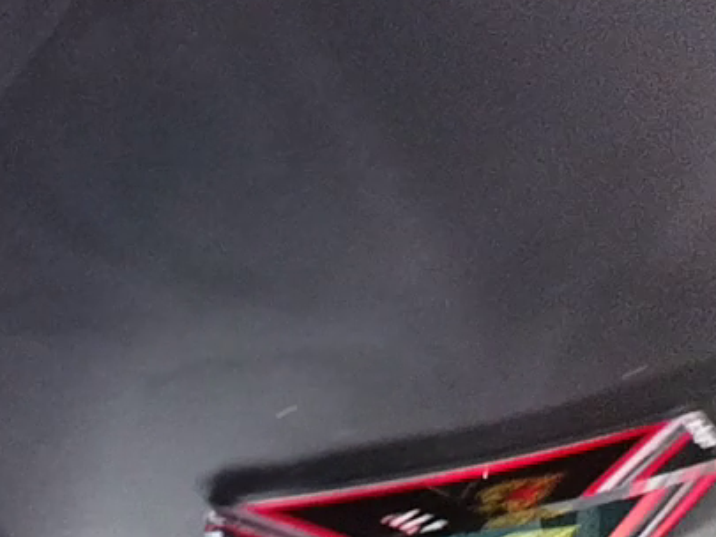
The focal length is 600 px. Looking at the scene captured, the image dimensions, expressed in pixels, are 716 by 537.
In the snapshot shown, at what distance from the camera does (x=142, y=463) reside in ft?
0.225

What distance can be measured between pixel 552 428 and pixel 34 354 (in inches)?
2.35

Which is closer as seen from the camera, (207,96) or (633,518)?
(207,96)

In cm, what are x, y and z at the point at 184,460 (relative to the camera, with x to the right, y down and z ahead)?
(-2.1, 2.3, 6.8)

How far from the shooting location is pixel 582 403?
0.065 m

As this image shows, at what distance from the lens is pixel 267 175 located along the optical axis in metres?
0.050

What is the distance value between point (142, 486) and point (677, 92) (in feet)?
0.246

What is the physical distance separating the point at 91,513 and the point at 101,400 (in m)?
0.024

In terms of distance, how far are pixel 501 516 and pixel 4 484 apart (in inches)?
2.70

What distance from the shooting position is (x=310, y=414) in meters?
0.064

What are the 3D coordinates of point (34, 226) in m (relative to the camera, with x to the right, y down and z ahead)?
(-0.030, -0.004, 0.051)

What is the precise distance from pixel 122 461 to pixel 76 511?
0.016 meters

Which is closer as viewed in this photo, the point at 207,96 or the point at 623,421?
the point at 207,96

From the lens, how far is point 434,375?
6.2 centimetres

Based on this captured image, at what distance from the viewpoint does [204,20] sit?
4.2 cm

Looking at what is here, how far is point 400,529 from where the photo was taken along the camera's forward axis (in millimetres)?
70

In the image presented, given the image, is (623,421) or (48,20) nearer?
(48,20)

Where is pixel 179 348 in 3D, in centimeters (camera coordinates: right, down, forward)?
(-1.8, 0.8, 5.9)

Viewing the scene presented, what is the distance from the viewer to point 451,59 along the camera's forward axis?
45 mm

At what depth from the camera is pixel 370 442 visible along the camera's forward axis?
0.067 metres
